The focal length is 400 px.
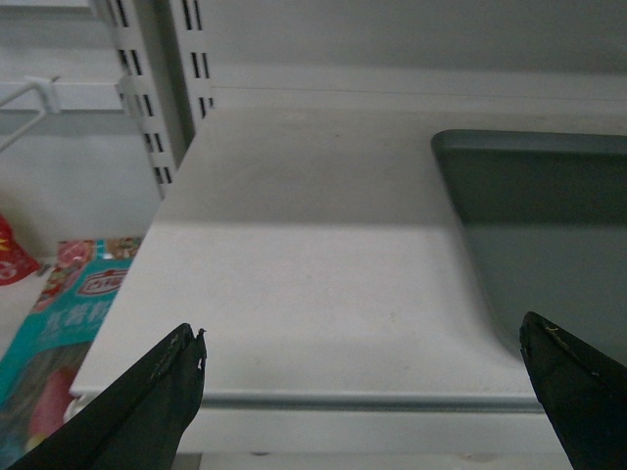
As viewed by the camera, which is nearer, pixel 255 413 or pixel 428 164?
pixel 255 413

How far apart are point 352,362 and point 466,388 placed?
0.207 ft

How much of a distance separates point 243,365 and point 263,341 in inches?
0.73

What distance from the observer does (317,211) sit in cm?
32.6

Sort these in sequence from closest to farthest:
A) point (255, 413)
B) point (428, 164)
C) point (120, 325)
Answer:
point (255, 413) → point (120, 325) → point (428, 164)

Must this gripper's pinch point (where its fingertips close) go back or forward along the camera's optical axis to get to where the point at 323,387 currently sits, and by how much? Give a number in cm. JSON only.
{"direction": "forward", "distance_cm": 11.2}

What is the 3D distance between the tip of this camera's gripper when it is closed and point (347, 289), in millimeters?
164

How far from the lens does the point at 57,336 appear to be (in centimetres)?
46.9

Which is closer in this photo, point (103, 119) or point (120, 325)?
point (120, 325)

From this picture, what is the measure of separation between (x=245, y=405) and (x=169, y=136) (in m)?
0.39

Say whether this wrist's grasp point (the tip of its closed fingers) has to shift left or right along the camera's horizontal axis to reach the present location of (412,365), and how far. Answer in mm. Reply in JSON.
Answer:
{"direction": "right", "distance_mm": 44}

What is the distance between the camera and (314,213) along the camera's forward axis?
323mm

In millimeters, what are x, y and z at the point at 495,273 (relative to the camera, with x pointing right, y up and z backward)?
(121, -22, -270)

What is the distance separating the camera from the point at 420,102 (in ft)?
1.50

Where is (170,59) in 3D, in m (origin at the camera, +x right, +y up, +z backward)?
(-0.167, 0.207, -0.447)

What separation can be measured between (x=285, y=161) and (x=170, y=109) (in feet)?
0.64

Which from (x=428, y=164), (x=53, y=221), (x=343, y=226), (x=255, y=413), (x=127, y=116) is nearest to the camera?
(x=255, y=413)

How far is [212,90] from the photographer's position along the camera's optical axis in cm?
45.1

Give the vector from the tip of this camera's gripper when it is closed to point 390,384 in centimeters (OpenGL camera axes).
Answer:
(3.0, -5.5, -11.3)

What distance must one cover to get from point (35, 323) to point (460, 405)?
0.52 m

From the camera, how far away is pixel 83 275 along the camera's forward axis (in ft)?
1.78

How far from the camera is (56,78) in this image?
422 millimetres

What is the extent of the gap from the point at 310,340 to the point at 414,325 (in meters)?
0.07

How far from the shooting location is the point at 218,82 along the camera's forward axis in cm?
44.5

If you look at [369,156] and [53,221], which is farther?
[53,221]

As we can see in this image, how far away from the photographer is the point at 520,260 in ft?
0.92

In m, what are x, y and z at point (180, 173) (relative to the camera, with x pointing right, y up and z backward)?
(-0.127, 0.063, -0.364)
